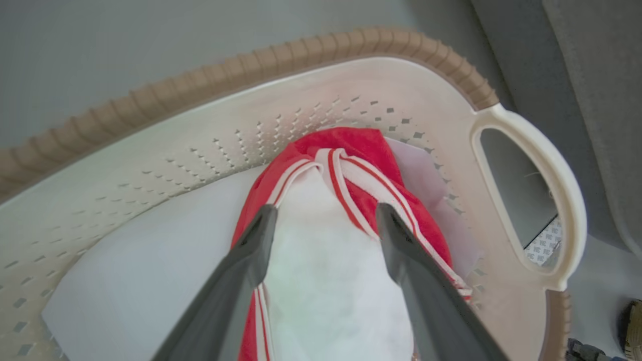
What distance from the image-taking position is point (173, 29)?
0.22 metres

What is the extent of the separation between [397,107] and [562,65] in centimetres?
17.9

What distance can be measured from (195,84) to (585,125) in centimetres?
30.6

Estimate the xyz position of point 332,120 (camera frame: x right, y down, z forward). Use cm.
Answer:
(0.7, -4.9, 17.0)

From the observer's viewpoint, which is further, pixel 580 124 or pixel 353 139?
pixel 580 124

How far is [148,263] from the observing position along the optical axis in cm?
16.7

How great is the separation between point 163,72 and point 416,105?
0.22 meters

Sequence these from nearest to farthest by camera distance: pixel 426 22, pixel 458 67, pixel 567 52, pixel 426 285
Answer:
pixel 426 285 → pixel 458 67 → pixel 567 52 → pixel 426 22

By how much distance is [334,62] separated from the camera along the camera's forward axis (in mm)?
120

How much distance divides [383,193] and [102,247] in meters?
0.18

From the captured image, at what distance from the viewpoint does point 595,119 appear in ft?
0.65

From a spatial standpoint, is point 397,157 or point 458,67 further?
point 397,157

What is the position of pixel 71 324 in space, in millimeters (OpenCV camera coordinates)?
(-156, 84, 143)

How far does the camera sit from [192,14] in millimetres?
228

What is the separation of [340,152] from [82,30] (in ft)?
0.84

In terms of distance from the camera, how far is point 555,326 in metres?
0.13

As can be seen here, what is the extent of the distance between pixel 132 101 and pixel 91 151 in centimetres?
2.8

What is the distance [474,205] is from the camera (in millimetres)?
151

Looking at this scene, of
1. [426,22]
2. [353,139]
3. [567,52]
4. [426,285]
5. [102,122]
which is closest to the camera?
[426,285]

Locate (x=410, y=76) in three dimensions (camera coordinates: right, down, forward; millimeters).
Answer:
(45, -59, 125)

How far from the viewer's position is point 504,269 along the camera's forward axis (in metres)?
0.15

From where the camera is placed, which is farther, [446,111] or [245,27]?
[245,27]

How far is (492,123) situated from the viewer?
11.5 cm
